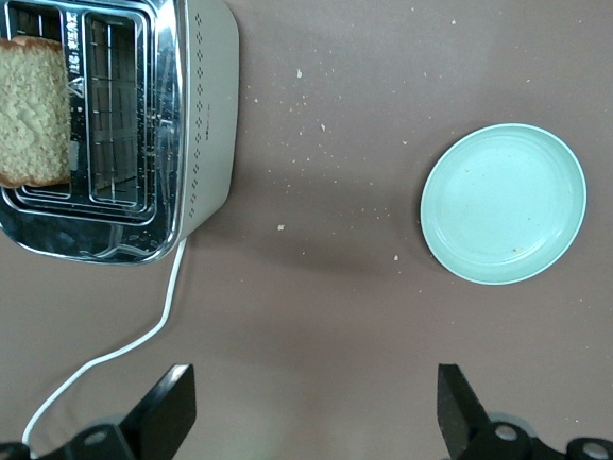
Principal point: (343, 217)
- The slice's position minus the fingertip position, in camera axes x right, y down, z forward, units of centimeters: what is it?
= (-21.1, -15.1, 12.8)
- Give the toaster's location relative to the fingertip point as (x, y, z) in centimeters; axes follow the camera with x right, y down, z forward.
= (-12.6, -18.6, 12.4)
